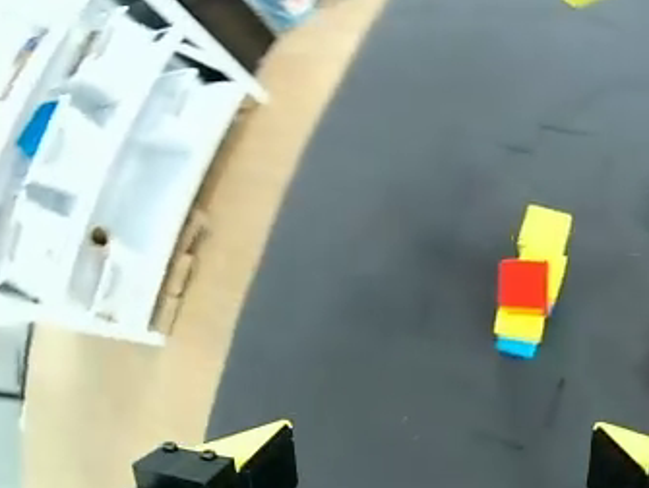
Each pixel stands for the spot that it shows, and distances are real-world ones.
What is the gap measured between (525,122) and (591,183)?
0.310ft

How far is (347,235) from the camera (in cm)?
42.5

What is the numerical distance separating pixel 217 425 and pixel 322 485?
5.97 inches

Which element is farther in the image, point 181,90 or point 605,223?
point 181,90

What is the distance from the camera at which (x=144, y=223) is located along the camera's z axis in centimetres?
154.8

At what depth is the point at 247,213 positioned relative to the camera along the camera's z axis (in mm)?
1489

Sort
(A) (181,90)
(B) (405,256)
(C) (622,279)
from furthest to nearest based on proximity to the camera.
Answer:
1. (A) (181,90)
2. (B) (405,256)
3. (C) (622,279)

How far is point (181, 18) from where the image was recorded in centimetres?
124.4

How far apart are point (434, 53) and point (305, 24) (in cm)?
152.7

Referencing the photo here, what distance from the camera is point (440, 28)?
46.5 cm

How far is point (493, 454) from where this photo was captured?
11.37 inches

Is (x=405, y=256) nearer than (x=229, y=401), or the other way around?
(x=405, y=256)

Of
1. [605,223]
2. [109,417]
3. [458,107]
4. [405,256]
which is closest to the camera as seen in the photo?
[605,223]

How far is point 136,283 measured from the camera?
141.8 cm

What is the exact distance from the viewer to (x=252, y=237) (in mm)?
1439

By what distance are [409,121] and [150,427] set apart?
1585 millimetres

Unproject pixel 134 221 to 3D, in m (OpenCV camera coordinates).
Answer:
(-0.808, -0.105, 1.584)

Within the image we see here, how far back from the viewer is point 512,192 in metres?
0.351

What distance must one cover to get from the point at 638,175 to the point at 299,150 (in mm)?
1253

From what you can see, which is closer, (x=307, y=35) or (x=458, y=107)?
(x=458, y=107)

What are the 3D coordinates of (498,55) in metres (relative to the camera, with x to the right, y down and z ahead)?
(0.188, -0.227, 0.409)

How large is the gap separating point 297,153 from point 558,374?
1283 mm

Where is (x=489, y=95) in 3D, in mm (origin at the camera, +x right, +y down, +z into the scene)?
(169, -165, 397)
